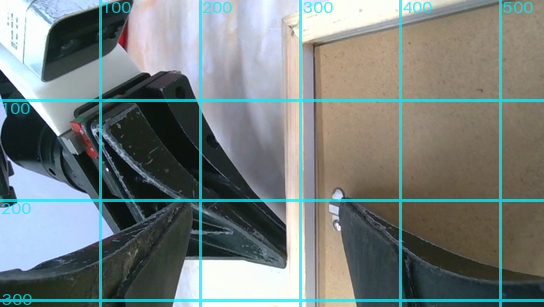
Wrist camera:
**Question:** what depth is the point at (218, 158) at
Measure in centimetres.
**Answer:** Roughly 18.0cm.

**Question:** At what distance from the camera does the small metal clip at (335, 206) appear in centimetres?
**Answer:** Roughly 15.4cm.

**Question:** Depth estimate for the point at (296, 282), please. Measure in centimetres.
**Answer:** Roughly 17.2cm.

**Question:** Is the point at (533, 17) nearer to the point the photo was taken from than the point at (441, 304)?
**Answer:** No.

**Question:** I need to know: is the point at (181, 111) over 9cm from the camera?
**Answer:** Yes.

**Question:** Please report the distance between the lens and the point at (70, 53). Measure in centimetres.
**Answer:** Roughly 13.6cm.

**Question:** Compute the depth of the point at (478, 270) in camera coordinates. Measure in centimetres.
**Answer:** Roughly 6.8cm.

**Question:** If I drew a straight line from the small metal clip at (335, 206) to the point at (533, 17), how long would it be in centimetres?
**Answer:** Roughly 10.3cm.

